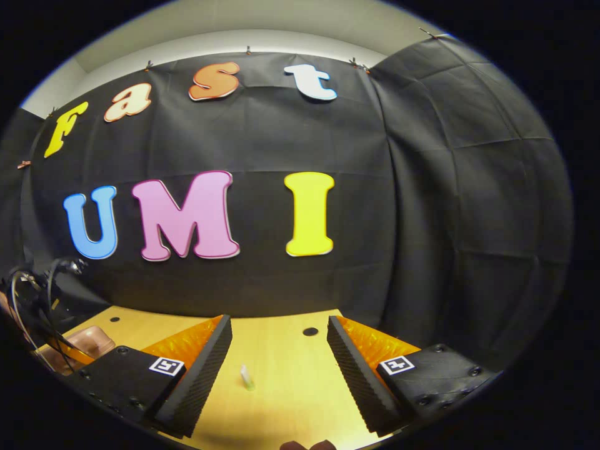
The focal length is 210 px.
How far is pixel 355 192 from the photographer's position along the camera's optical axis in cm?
67.2

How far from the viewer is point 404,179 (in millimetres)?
673

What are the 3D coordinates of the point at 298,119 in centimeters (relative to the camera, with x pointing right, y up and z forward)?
(0.6, 41.9, 60.6)

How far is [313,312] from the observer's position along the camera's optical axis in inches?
28.61

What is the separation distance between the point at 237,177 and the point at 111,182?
488 millimetres

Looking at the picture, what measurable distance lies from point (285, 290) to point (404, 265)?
0.468 metres

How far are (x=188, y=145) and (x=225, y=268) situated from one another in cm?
48.4

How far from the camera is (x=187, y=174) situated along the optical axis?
0.535 meters

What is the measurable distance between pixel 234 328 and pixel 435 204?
34.66 inches

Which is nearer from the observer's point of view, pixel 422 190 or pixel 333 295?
pixel 422 190

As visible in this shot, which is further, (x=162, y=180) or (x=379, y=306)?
(x=379, y=306)

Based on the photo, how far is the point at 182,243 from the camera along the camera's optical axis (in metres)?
0.558

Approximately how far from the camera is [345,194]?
0.663 meters

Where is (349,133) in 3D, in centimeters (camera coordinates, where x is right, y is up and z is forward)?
(19.1, 38.2, 65.3)

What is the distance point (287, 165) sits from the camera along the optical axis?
610 mm

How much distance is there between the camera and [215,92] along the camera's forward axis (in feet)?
1.738

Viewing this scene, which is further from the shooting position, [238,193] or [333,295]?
[333,295]
